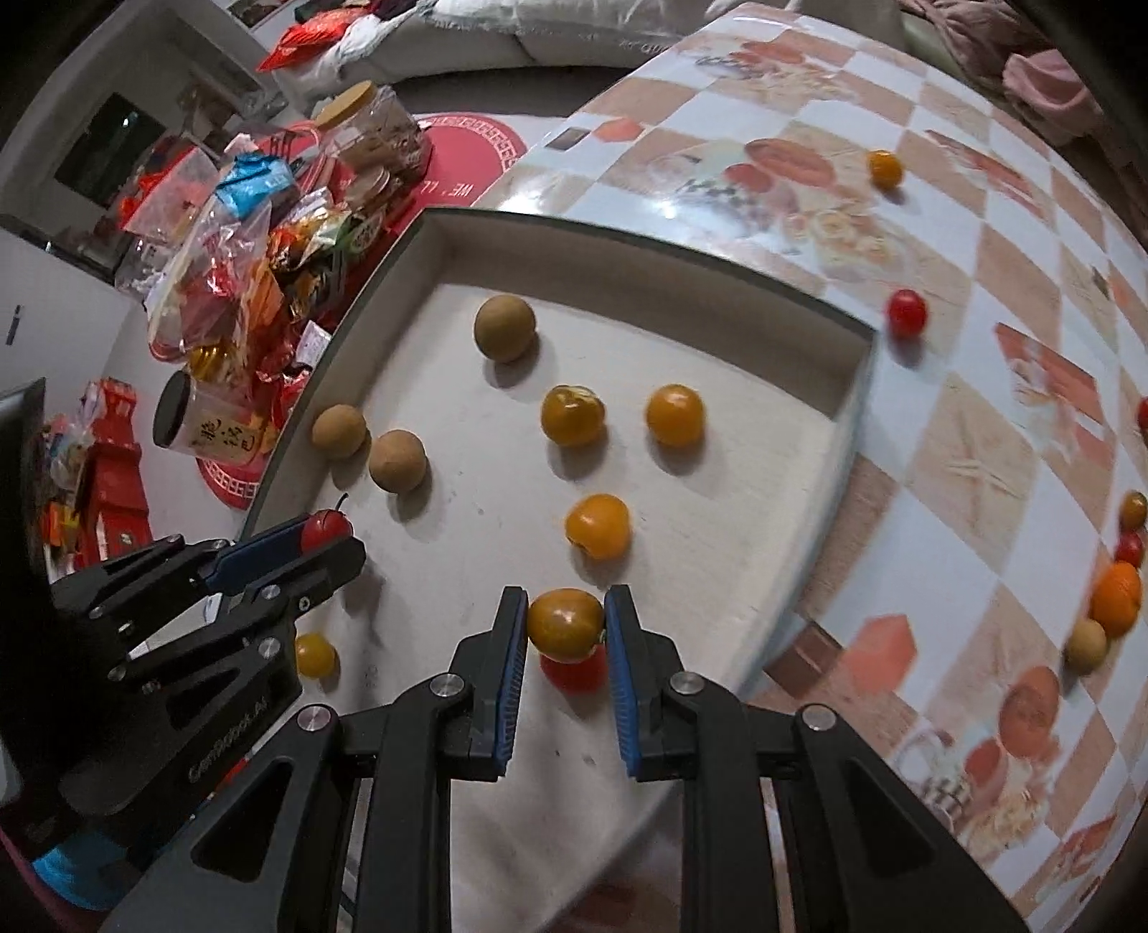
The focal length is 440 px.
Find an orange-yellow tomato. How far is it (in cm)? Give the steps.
Position in the image: (595, 522)
Edge pixels: (597, 494), (597, 560)
Span in pixels = 560 - 494 = 66 px
Real span ~ 2.1 cm
Depth = focal length * real span / span in pixels = 440 * 2.1 / 66 = 14.0 cm
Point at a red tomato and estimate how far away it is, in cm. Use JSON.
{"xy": [906, 312], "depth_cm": 12.4}
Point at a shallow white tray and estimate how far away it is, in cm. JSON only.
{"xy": [731, 519], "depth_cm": 14.6}
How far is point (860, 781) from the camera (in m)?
0.048
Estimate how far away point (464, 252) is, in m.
0.200
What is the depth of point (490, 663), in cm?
8.5
